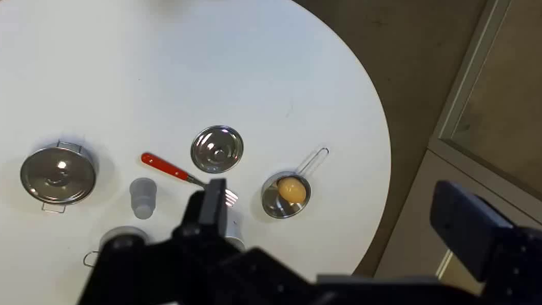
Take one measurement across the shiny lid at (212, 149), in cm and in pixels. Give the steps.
Real size ≈ 8.9 cm
Edges: (191, 149), (243, 149)
Apparent size = 243 − 191 = 52 px
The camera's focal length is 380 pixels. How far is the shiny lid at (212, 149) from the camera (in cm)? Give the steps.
Depth = focal length × real size ÷ apparent size = 380 × 8.9 ÷ 52 = 65.0 cm
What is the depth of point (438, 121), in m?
1.812
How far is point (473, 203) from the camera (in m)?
0.137
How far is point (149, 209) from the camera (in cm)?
60.7
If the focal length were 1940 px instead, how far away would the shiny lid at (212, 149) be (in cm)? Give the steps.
Depth = focal length × real size ÷ apparent size = 1940 × 8.9 ÷ 52 = 332.0 cm
